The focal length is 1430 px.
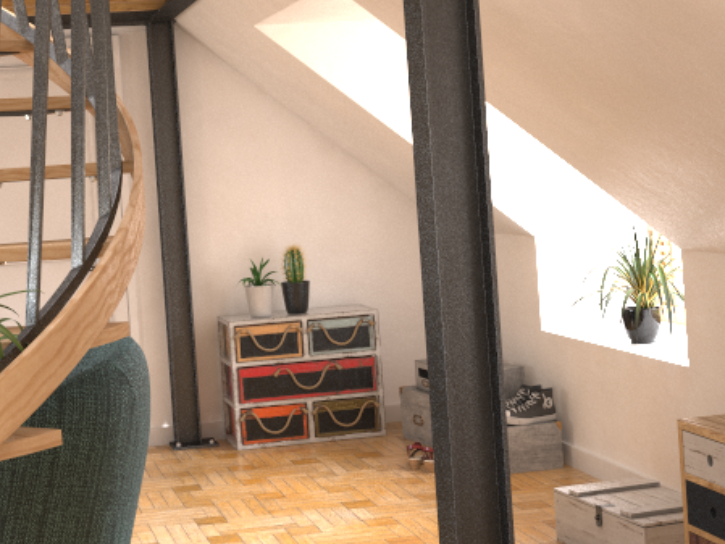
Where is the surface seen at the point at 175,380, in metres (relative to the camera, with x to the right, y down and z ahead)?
(-1.03, 0.60, 7.88)

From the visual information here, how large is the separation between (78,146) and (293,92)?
3842 millimetres

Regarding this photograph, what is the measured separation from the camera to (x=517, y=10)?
4434 millimetres

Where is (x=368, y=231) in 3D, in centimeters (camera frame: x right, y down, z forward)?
(3, -23, 828)

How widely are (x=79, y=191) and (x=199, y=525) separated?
2.70 metres

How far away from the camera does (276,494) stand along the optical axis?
21.9 ft

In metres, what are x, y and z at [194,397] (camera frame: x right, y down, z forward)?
(-0.94, 0.70, 7.96)

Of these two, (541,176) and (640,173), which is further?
(541,176)

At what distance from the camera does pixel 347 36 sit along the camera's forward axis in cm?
688

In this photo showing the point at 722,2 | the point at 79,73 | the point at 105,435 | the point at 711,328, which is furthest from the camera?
the point at 711,328

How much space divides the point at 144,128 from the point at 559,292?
2440 mm

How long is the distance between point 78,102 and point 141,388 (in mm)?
1266

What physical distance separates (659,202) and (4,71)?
3.87 metres

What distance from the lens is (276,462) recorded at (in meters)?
7.40

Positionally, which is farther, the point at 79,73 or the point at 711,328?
the point at 711,328

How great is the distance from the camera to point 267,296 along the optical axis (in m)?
7.79

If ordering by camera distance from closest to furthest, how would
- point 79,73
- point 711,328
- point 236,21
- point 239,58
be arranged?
point 79,73, point 711,328, point 236,21, point 239,58

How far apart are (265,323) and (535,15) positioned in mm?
3681

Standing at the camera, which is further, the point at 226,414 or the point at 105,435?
the point at 226,414

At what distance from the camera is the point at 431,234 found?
3321 millimetres

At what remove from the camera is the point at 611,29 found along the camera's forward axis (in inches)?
163

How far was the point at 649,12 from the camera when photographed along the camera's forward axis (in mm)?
3854

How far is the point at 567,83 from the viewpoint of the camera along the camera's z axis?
4.78m
